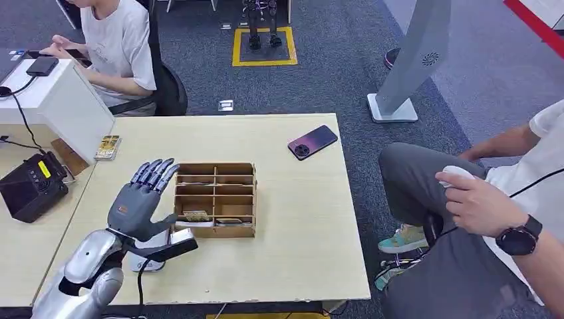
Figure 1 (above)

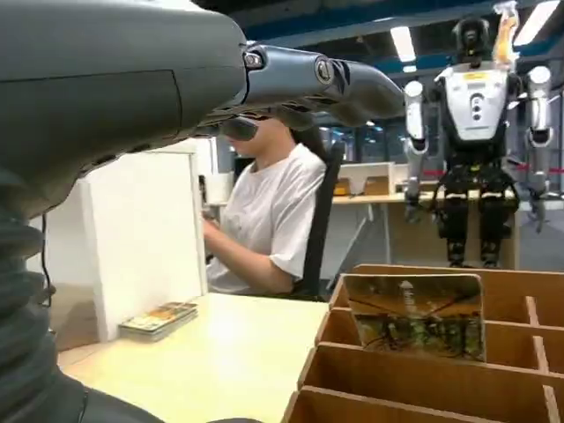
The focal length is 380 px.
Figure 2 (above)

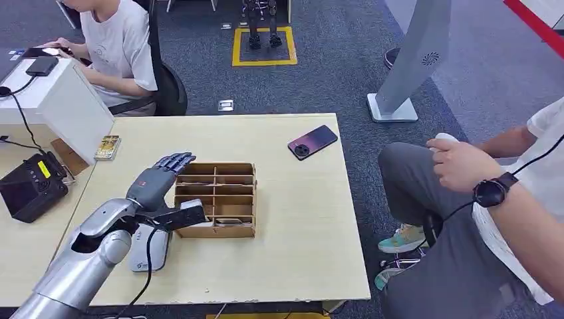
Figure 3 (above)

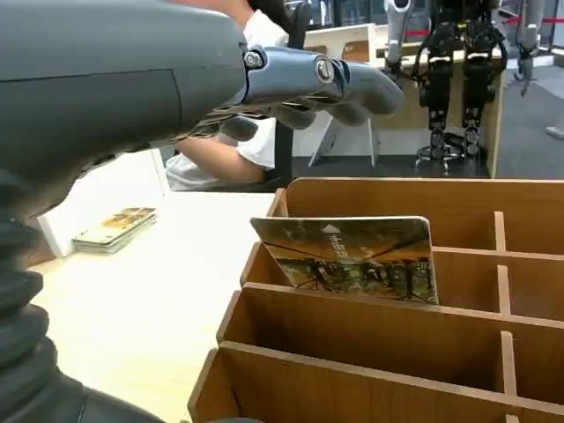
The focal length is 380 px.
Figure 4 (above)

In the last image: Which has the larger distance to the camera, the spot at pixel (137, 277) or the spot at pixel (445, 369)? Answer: The spot at pixel (137, 277).
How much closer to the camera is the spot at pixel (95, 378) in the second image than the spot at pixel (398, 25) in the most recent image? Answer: 59.3 in.
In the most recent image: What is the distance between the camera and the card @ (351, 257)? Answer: Roughly 4.7 in.
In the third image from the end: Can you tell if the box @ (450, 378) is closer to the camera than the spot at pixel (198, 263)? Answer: Yes.
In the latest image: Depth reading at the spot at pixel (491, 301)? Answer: Roughly 5.5 in.
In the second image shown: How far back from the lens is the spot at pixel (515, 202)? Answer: Roughly 73.6 in.
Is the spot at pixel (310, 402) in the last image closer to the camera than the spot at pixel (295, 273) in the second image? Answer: Yes.
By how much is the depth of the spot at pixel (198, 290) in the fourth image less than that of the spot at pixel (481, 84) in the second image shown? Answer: 55.8 in.
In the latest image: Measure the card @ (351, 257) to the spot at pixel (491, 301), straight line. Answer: Roughly 2.6 in.
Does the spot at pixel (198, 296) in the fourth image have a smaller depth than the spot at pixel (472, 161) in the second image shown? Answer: Yes.
